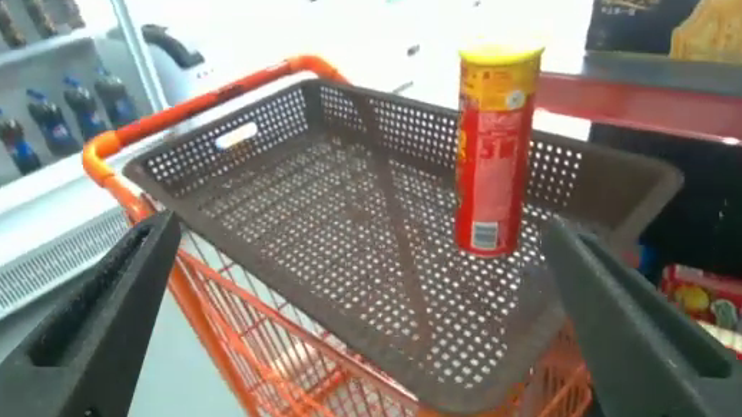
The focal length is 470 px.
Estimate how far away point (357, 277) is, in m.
0.505
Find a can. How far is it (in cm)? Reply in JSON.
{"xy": [500, 66], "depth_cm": 36.5}
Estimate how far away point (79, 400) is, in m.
0.075
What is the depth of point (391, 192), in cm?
60.0
